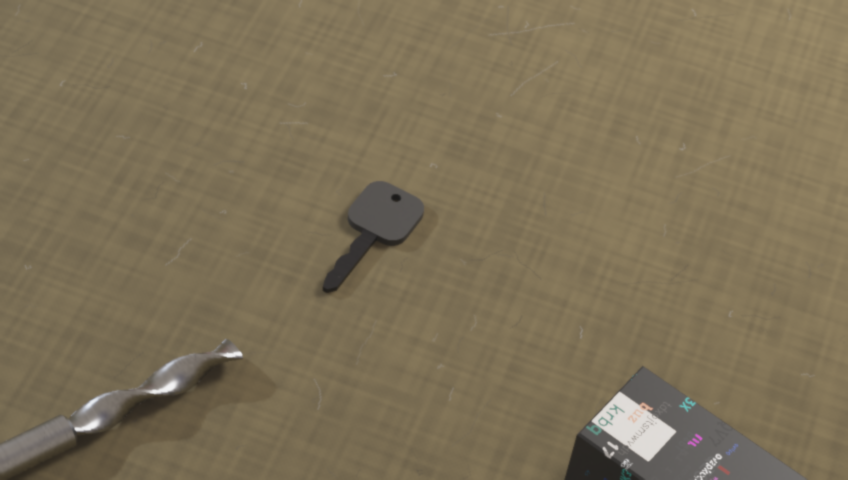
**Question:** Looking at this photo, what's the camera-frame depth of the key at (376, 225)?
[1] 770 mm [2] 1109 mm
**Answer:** [1]

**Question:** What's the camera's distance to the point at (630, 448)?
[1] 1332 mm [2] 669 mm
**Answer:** [2]

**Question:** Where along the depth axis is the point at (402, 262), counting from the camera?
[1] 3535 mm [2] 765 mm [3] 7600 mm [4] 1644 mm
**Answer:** [2]

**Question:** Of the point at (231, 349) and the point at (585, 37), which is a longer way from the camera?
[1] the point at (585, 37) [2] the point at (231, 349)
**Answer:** [1]

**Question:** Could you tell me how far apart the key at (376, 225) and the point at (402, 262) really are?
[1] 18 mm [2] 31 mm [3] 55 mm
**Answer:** [1]

